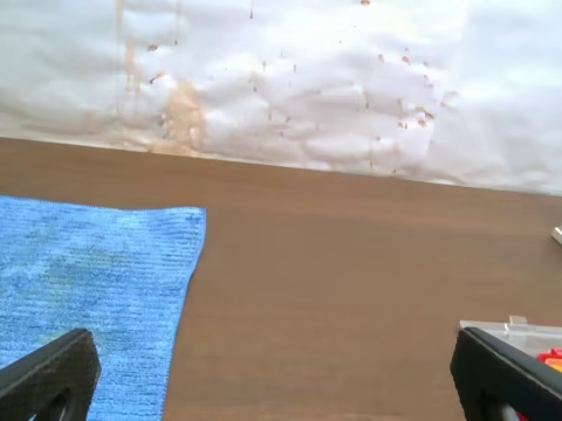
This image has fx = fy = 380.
**Question:** Is the blue woven cloth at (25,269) less than 17 centimeters from where the fingers end?
**Answer:** no

